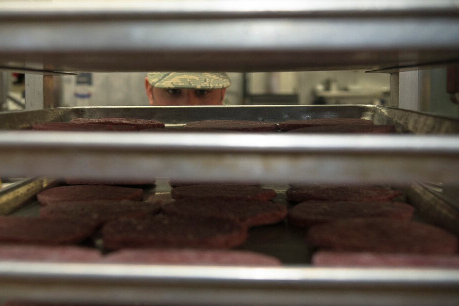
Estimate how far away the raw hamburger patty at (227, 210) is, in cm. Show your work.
Endpoints: (163, 209), (286, 215)
Physical size ~ 11.7 cm
Size in the image = sqrt((286 - 163)**2 + (215 - 209)**2) = 123 px
Focal length ~ 490 px
Depth = focal length * physical size / size in the image = 490 * 11.7 / 123 = 46.6 cm
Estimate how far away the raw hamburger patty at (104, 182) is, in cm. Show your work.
Endpoints: (65, 182), (155, 182)
Physical size ~ 11.2 cm
Size in the image = 155 - 65 = 90 px
Depth = focal length * physical size / size in the image = 490 * 11.2 / 90 = 61.0 cm
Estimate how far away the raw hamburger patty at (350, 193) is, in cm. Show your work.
Endpoints: (286, 194), (400, 193)
Physical size ~ 12.4 cm
Size in the image = sqrt((400 - 286)**2 + (194 - 193)**2) = 114 px
Depth = focal length * physical size / size in the image = 490 * 12.4 / 114 = 53.3 cm
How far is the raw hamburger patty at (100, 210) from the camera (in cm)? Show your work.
Endpoints: (40, 211), (158, 211)
Physical size ~ 11.3 cm
Size in the image = 158 - 40 = 118 px
Depth = focal length * physical size / size in the image = 490 * 11.3 / 118 = 46.9 cm
